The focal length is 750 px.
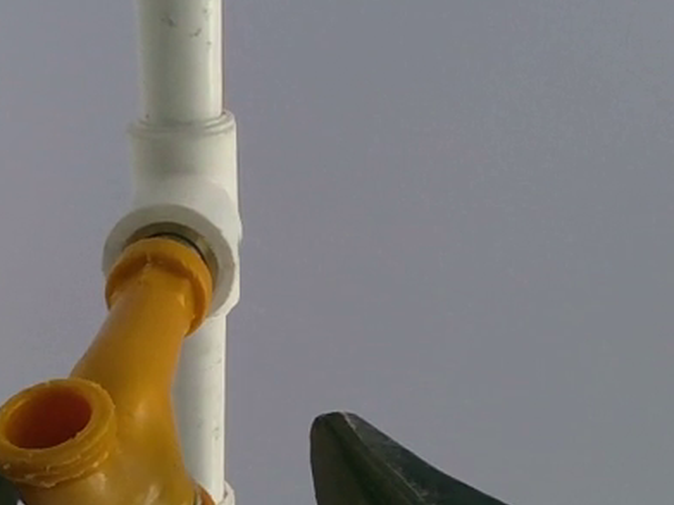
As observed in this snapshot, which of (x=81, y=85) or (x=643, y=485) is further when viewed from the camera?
(x=643, y=485)

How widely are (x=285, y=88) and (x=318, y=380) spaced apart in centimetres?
24.8

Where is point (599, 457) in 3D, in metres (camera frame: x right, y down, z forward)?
(0.218, 0.177, 0.680)

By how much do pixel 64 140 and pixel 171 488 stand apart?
53.0 centimetres

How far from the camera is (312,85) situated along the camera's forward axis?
25.35 inches

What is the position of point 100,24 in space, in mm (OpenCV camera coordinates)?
(-199, -193, 615)

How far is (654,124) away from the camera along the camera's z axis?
678 mm

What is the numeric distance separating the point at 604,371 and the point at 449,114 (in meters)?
0.252

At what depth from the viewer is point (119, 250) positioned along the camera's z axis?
0.201 metres

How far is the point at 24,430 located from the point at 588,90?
632mm

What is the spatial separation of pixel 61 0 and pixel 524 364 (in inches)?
19.64

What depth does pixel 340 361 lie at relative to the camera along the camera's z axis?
2.130ft

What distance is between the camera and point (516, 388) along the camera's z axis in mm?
670

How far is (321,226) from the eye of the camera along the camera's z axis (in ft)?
2.117

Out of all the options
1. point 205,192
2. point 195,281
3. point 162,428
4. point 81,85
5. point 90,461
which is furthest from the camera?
point 81,85

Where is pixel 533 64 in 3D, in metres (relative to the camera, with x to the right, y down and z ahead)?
(0.154, -0.152, 0.668)

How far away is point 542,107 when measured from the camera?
2.196 feet

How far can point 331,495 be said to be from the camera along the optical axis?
133 mm

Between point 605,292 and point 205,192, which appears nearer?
point 205,192

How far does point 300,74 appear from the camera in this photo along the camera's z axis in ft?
2.107

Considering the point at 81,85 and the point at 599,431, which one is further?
the point at 599,431

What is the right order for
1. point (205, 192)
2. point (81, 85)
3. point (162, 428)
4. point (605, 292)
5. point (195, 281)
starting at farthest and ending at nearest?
point (605, 292)
point (81, 85)
point (205, 192)
point (195, 281)
point (162, 428)

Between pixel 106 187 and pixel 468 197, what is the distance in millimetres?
304
